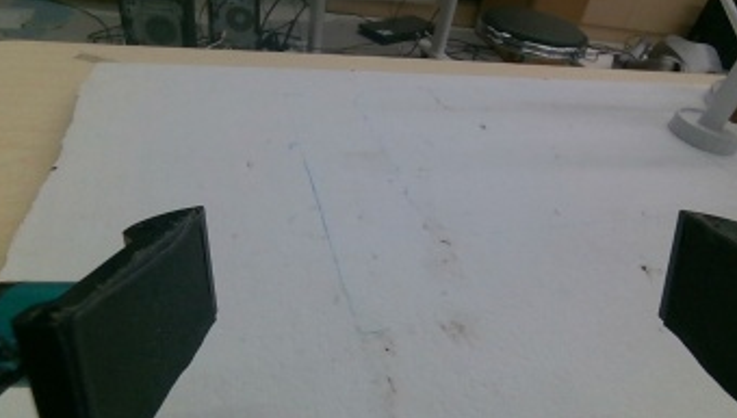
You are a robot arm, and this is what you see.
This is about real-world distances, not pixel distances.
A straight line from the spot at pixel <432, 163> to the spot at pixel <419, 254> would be 89 mm long.
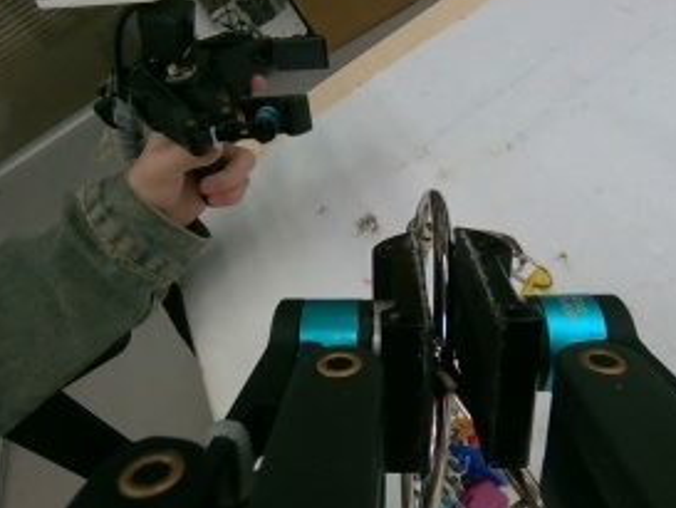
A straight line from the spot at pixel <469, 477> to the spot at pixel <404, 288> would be 211 mm long.
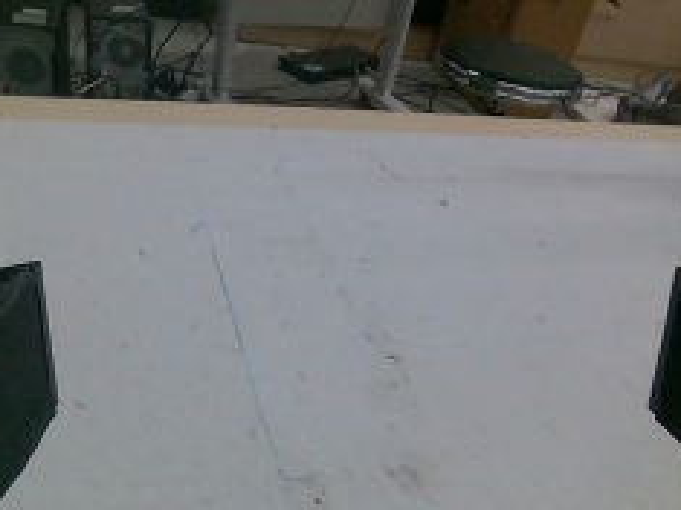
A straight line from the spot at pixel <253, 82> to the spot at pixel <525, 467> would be 2112 mm long.
